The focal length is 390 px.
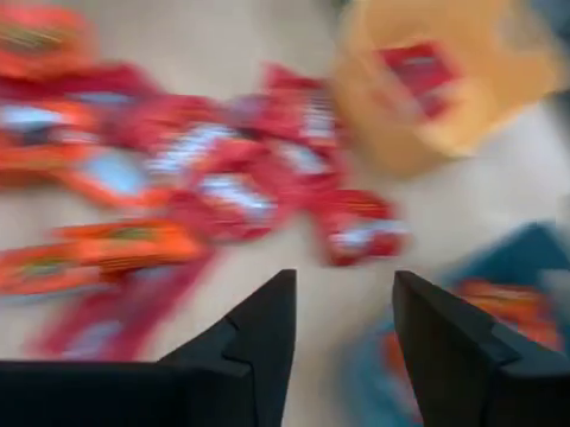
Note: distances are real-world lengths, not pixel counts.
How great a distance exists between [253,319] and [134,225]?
191 millimetres

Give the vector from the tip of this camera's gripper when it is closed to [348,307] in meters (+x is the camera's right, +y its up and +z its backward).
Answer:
(0.030, -0.051, -0.177)

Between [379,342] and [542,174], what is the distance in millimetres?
292

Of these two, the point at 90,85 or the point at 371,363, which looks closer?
the point at 371,363

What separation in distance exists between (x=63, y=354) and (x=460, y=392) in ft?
0.728

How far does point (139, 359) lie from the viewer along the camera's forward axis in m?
0.234

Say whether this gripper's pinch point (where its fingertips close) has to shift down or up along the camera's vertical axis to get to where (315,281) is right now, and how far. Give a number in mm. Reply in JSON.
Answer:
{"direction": "down", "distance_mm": 31}

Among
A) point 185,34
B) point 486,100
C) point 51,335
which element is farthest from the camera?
point 486,100

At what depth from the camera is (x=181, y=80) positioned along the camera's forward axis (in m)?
0.306

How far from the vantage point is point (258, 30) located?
34.5 centimetres

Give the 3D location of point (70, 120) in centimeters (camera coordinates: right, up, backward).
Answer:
(-13.1, 5.7, -24.5)

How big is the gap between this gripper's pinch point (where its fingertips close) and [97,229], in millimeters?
174

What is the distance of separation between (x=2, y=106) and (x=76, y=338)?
0.147 meters

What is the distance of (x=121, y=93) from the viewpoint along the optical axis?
278mm

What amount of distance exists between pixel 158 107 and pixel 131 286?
124mm

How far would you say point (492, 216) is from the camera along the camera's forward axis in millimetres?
361

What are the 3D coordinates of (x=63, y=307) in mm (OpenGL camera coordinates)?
(-128, -55, -232)

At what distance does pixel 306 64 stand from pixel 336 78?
0.192ft

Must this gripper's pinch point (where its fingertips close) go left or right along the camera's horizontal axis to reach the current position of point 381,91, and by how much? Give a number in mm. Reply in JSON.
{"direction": "right", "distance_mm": 51}

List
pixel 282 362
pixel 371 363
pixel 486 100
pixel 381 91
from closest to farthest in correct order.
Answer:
pixel 282 362, pixel 371 363, pixel 381 91, pixel 486 100

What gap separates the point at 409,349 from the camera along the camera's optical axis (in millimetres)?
91

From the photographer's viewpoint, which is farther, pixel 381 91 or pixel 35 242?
pixel 381 91

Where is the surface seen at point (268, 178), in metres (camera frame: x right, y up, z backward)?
(-0.011, 0.026, -0.287)

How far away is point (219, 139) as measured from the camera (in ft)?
0.882

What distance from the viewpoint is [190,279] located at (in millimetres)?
256

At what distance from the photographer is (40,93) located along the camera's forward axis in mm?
262
